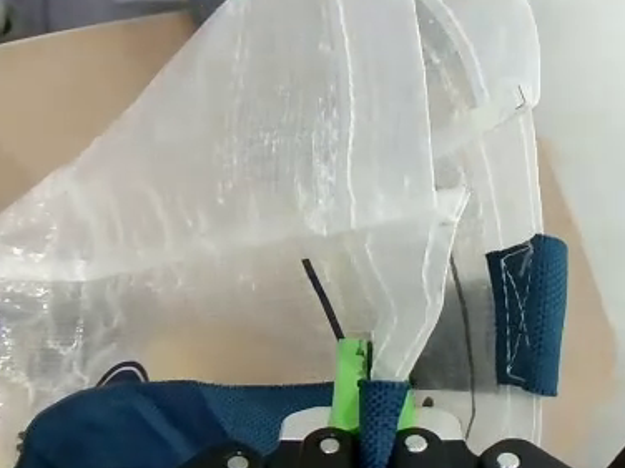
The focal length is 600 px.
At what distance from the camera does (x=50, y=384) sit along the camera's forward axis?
0.302 meters

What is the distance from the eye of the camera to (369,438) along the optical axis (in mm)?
111

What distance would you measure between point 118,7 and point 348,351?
1428mm

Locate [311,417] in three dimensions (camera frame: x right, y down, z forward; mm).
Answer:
(-1, 39, 123)

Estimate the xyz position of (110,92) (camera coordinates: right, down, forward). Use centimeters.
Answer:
(-14.2, -9.6, 39.6)

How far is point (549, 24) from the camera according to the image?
1.151 metres

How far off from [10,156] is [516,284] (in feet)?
1.037

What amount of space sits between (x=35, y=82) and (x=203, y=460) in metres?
0.337

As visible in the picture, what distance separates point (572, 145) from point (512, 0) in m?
1.153

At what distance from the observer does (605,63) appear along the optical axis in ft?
3.565

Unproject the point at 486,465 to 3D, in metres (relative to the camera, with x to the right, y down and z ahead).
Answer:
(0.029, 0.040, 0.096)

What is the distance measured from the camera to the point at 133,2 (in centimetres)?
136.4

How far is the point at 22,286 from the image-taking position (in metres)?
0.292

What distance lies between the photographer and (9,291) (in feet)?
0.961

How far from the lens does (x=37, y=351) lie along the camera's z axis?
0.979 feet

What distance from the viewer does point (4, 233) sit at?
0.954 feet
